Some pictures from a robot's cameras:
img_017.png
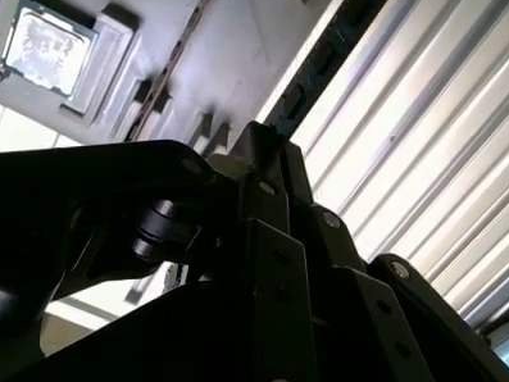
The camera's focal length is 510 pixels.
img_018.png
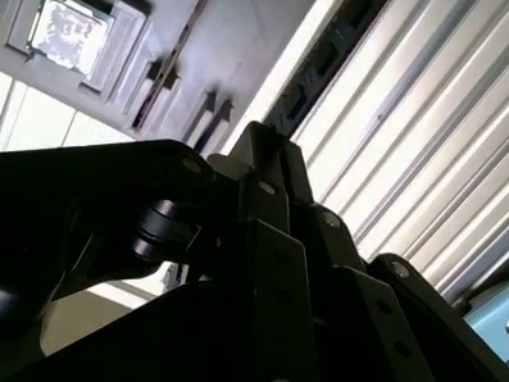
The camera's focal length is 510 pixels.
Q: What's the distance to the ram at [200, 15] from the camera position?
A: About 26.5 cm from the camera.
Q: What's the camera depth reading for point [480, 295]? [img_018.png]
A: 36.5 cm, roughly.
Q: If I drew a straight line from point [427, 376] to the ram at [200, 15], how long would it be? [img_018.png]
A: Approximately 22.9 cm.
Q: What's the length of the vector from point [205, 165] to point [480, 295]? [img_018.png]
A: Straight line: 31.6 cm.
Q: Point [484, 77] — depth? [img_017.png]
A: I'd estimate 25.8 cm.
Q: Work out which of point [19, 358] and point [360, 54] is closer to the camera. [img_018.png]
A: Point [19, 358] sits closer.
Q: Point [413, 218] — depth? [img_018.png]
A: The camera is 34.4 cm from point [413, 218].
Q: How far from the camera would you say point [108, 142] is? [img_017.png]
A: Estimated at 26.5 cm.
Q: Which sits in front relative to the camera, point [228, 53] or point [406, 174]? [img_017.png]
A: point [228, 53]
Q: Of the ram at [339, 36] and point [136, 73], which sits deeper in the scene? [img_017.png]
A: Point [136, 73] is more distant.
